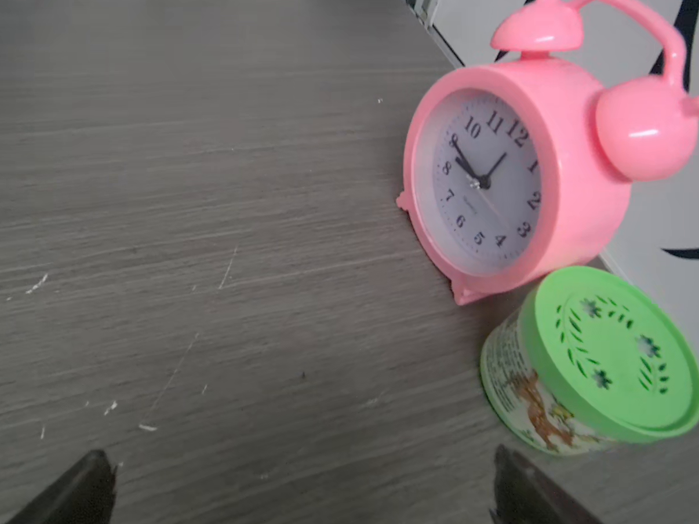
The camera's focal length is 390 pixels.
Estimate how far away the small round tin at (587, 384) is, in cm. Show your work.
True span ≈ 7.9 cm
Edges: (530, 445), (661, 309)
Apparent span = √((661 - 530)² + (445 - 309)²) = 189 px
Distance = focal length × true span / apparent span = 390 × 7.9 / 189 = 16.3 cm
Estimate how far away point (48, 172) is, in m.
0.23
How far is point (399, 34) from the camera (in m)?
0.40
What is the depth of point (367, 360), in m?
0.19
